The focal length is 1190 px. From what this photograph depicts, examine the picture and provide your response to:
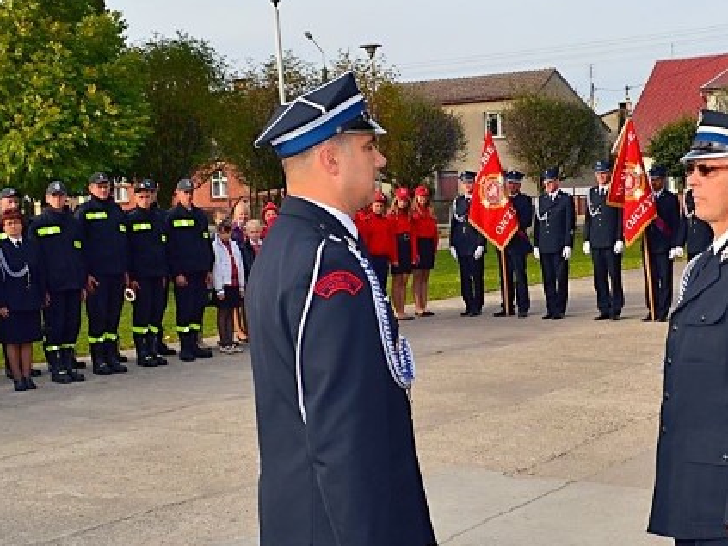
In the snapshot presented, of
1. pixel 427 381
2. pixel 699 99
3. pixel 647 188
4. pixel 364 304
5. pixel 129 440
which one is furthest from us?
pixel 699 99

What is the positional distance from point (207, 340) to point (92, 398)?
4.63 m

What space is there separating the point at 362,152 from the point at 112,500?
196 inches

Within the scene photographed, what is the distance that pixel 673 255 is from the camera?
15845 mm

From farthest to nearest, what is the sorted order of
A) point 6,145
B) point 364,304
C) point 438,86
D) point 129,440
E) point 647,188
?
1. point 438,86
2. point 6,145
3. point 647,188
4. point 129,440
5. point 364,304

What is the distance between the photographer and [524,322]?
16.6 meters

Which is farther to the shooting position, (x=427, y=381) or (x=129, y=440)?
(x=427, y=381)

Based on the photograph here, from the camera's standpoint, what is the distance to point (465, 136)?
212 ft

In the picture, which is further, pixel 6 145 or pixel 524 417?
pixel 6 145

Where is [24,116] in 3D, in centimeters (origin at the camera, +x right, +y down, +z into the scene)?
(-869, -403, 3180)

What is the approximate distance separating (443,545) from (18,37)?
92.5 ft

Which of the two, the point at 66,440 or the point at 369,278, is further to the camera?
the point at 66,440

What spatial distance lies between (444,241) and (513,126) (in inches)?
646

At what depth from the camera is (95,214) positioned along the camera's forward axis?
1302 cm

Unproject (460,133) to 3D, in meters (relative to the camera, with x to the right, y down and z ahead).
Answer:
(4.72, -6.81, 58.16)

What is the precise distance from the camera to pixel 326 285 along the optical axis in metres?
2.87

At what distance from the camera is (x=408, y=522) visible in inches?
119

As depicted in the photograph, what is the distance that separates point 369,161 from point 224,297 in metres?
11.7

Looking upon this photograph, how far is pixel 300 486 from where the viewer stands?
118 inches

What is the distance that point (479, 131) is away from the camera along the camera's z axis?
2666 inches

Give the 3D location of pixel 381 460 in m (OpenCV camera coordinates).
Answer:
(0.04, 0.45, 2.87)

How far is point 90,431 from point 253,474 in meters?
2.36

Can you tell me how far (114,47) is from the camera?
35.9 meters
